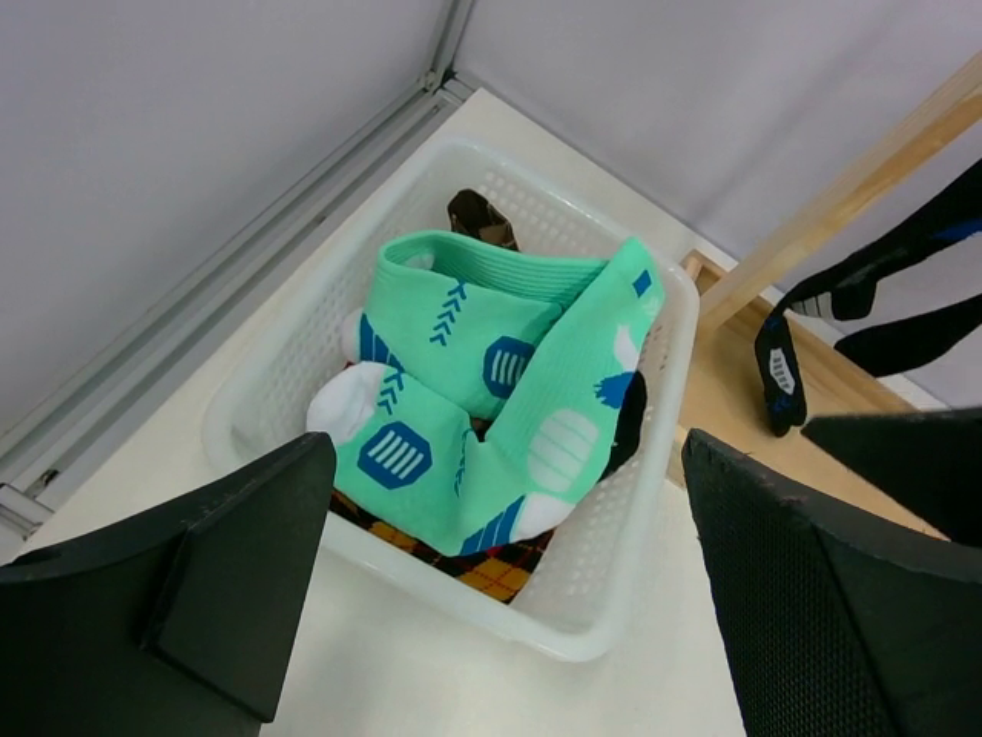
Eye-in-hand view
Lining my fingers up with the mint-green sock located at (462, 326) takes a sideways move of 3cm left.
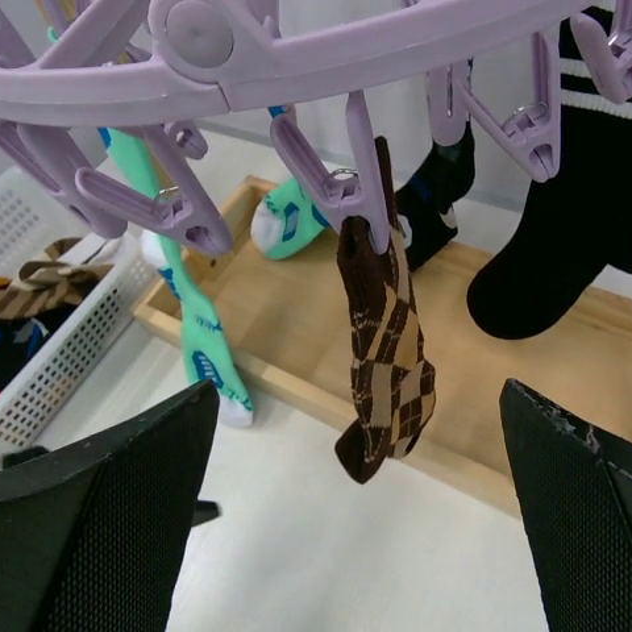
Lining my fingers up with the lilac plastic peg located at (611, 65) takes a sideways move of 9cm right.
